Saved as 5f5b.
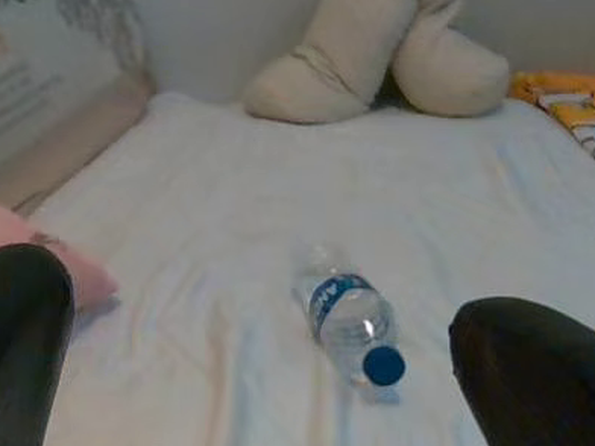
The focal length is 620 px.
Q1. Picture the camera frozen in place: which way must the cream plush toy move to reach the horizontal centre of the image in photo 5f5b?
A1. Left.

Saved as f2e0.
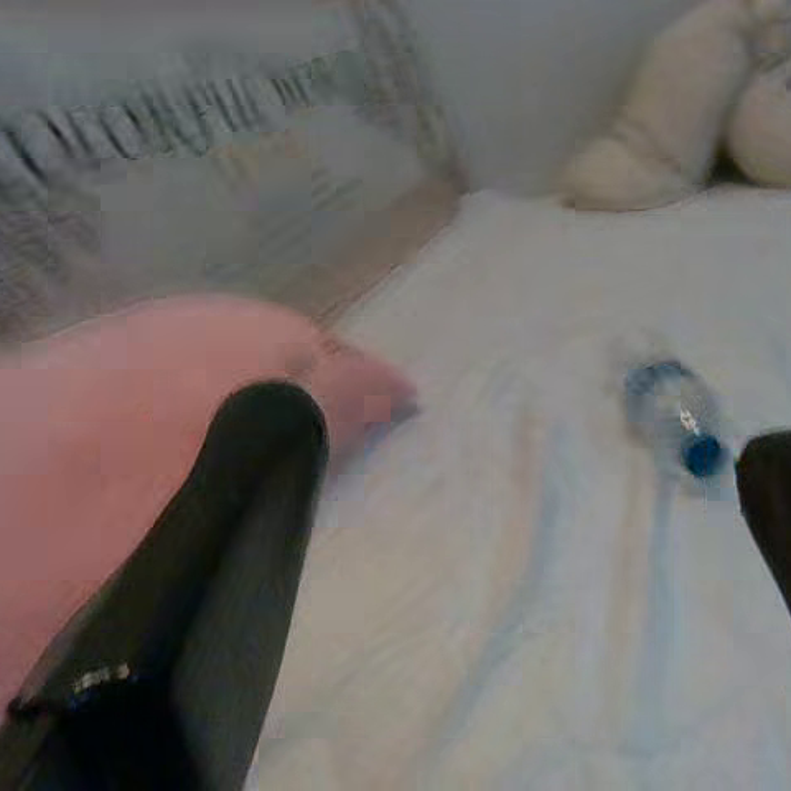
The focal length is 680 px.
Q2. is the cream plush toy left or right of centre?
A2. Right.

